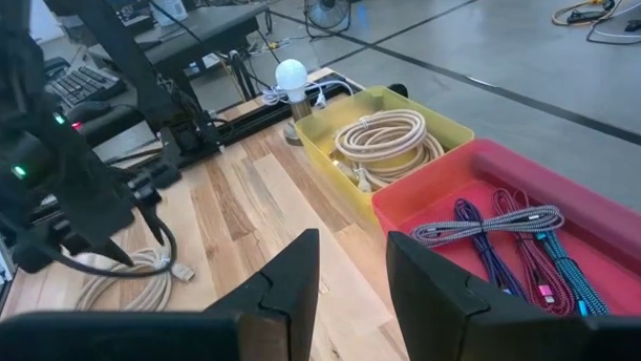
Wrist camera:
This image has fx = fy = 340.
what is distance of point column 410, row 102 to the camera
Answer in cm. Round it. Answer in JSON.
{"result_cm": 58}

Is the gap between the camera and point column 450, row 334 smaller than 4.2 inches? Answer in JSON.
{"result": true}

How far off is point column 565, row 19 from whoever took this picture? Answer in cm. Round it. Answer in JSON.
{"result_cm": 276}

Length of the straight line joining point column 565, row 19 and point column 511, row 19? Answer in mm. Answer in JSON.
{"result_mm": 413}

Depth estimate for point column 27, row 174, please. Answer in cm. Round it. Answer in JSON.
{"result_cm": 30}

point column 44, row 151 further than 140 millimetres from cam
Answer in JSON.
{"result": true}

